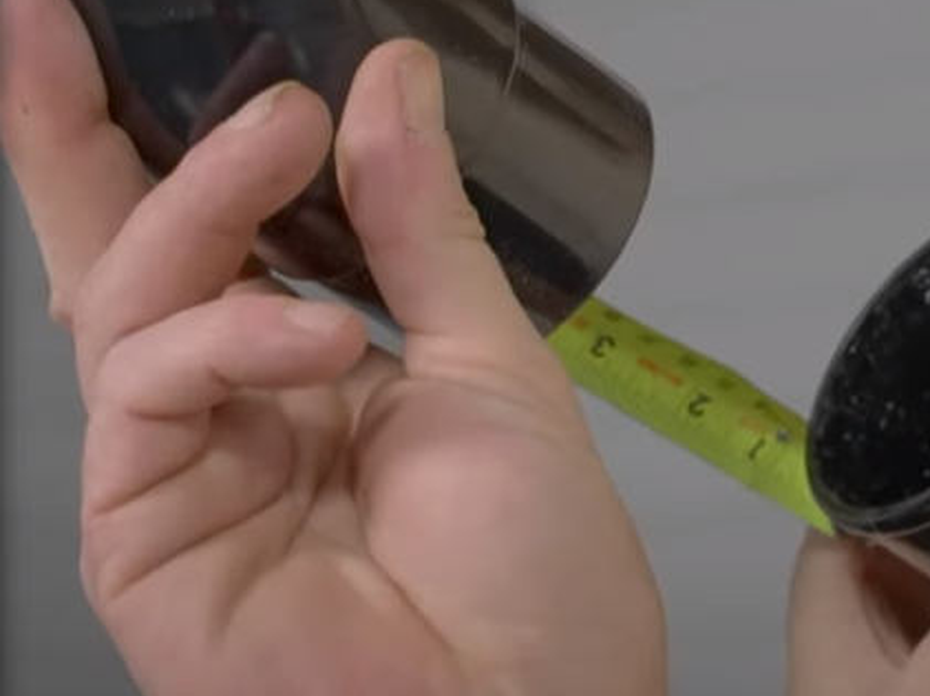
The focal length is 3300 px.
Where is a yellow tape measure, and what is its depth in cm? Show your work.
Pixel: (692, 405)
Edge pixels: (568, 321), (831, 529)
Apparent size = sqrt((831 - 568)**2 + (529 - 321)**2) = 335 px
True size ~ 8.7 cm
Depth = focal length * true size / apparent size = 3300 * 8.7 / 335 = 85.7 cm
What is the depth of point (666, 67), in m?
1.153
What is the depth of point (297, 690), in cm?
66.6
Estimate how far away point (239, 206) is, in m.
0.656
